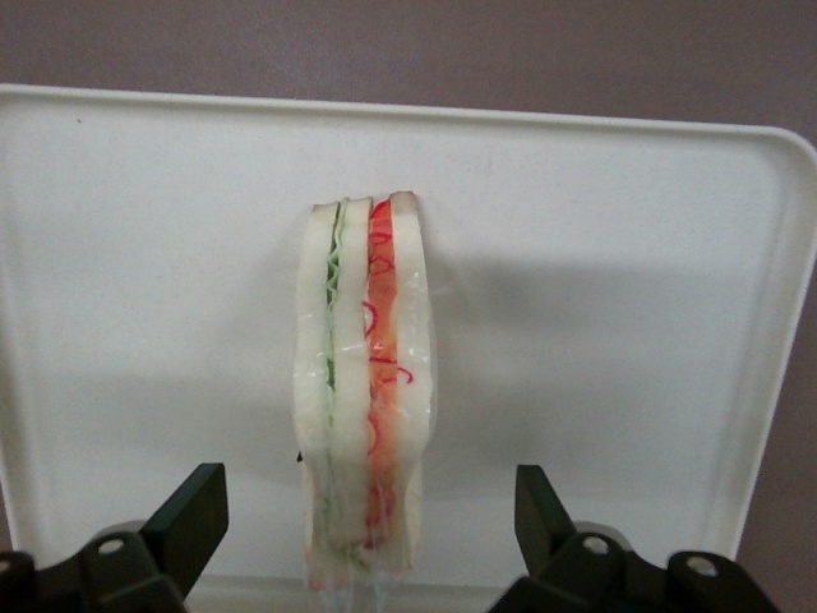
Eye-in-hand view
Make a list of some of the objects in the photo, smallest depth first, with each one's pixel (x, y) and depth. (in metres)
- wrapped sandwich: [363, 381], 0.155 m
- white tray: [617, 304], 0.233 m

